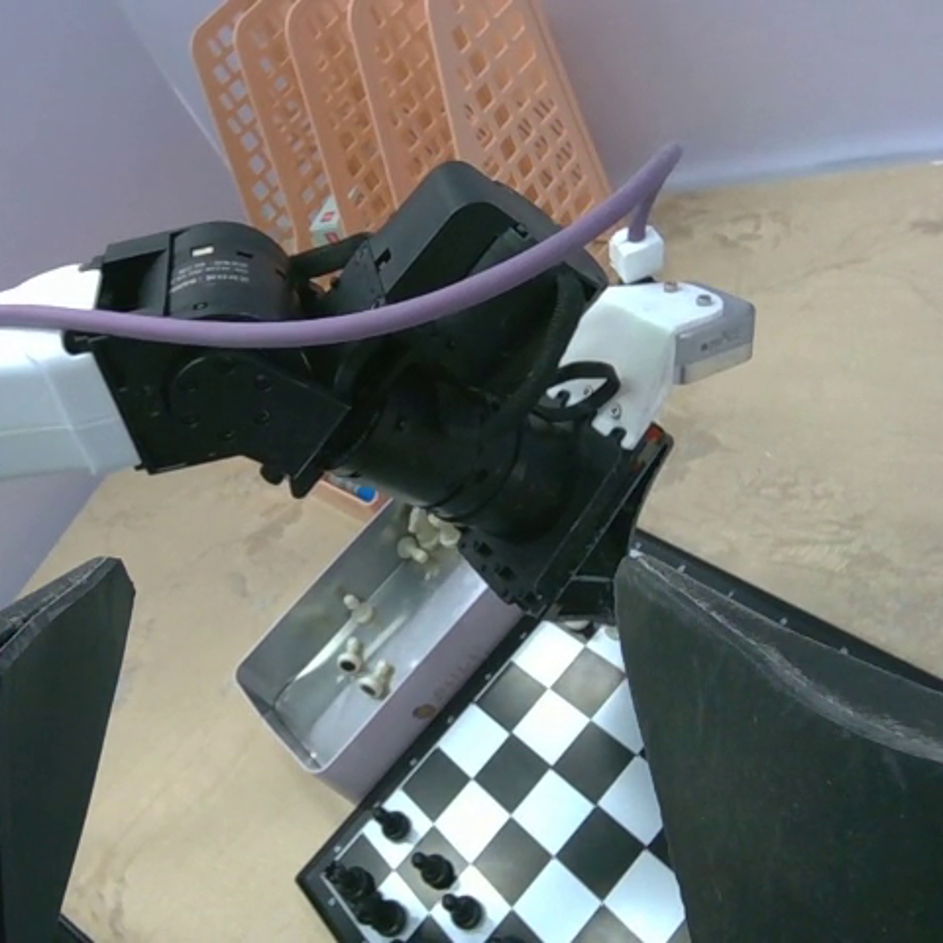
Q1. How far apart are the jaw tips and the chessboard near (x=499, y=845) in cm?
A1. 33.4 cm

